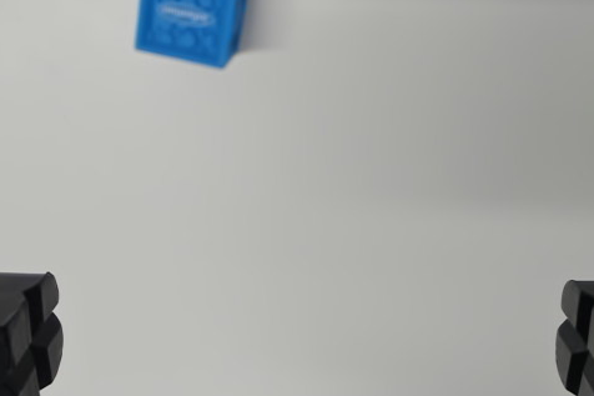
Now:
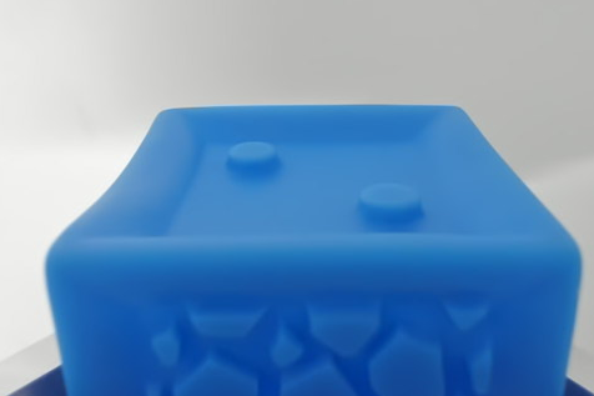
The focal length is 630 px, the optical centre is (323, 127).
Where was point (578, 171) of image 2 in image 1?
[308, 38]
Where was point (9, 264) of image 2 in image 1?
[56, 28]
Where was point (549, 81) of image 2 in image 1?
out of view
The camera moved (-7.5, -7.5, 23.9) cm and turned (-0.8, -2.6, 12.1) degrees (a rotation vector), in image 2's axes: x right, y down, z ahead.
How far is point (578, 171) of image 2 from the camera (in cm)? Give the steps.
Same point in image 1: (308, 38)
Lens distortion: small
With the camera's turn undone = (308, 38) rotated by (0.8, 2.6, -12.1) degrees = (317, 31)
Shift in x = 317 - 578 = -261 px
Pixels from centre = 317 - 323 = -6 px
Depth = (focal length · move right - pixels from centre · move ahead) / shift = (630 · (-7.5) - (-6) · 23.9) / (-261) = (-4725 - (-143.4)) / (-261) = -4581.6 / (-261) = 17.6 cm
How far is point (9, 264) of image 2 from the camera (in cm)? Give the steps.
Same point in image 1: (56, 28)
Lens distortion: small
With the camera's turn undone = (56, 28) rotated by (0.8, 2.6, -12.1) degrees = (73, 75)
Shift in y = 75 - 264 = -189 px
Pixels from centre = 75 - 127 = -52 px
Depth = (focal length · move down - pixels from centre · move ahead) / shift = (630 · (-7.5) - (-52) · 23.9) / (-189) = (-4725 - (-1242.8)) / (-189) = -3482.2 / (-189) = 18.4 cm
